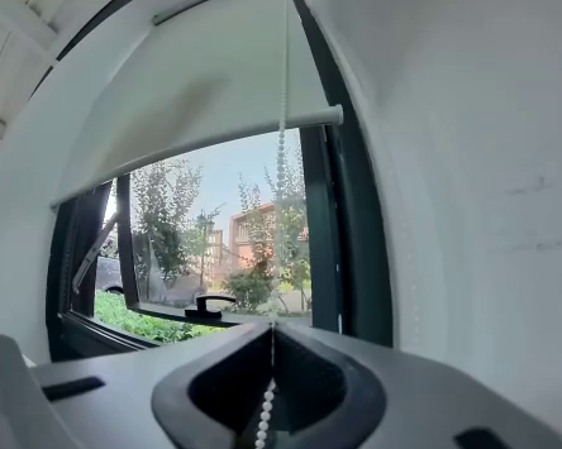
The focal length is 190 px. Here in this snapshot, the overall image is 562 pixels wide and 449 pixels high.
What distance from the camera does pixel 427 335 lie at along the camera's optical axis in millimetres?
103

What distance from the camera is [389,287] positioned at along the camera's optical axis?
0.168 metres

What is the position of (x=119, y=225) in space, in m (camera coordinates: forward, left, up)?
(0.553, 0.571, -0.002)

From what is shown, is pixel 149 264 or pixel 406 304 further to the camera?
pixel 149 264

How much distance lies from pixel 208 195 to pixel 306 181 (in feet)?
1.164

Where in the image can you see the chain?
(281, 99)

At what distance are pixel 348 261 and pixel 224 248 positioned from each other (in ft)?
1.196

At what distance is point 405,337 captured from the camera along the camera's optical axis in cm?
13.3

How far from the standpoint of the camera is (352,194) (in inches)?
7.98

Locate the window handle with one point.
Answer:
[201,304]

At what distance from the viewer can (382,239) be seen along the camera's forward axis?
181 millimetres

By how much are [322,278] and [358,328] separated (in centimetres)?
6.9

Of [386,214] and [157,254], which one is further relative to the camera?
[157,254]

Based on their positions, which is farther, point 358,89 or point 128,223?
point 128,223

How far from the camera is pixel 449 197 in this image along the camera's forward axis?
0.087 meters

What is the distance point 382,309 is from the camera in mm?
163

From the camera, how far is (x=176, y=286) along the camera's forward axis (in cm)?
51.8

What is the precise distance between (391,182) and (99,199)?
0.778 m

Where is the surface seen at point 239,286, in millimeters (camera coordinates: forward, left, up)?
(475, 106, -162)
